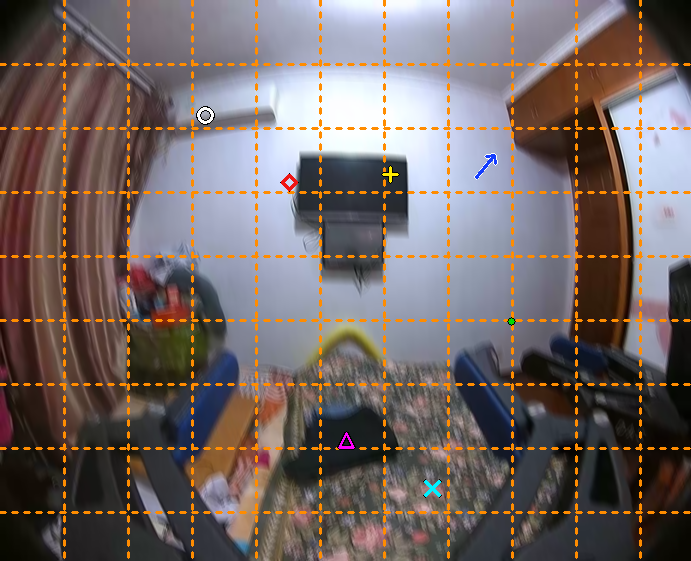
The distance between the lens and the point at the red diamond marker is 1.7 metres.
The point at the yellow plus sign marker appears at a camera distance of 1.7 metres.
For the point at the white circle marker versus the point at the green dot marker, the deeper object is the point at the green dot marker.
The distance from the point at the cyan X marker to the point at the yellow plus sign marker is 1.7 metres.
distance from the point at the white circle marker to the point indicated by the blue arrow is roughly 2.3 metres
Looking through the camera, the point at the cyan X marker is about 0.4 metres away.
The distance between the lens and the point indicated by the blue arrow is 1.8 metres.
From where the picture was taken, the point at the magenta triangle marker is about 0.6 metres away.
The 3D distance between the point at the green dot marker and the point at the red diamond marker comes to 2.0 metres.
